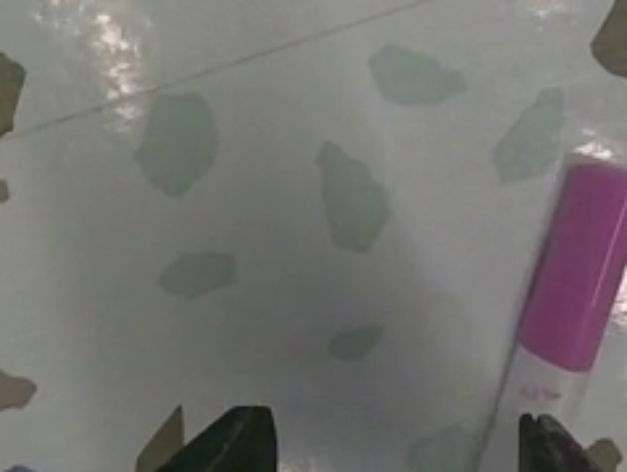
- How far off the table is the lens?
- It's 15.5 centimetres up.
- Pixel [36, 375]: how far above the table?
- Its height is 0.0 centimetres.
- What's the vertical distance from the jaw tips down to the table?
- I'd estimate 1.8 centimetres.
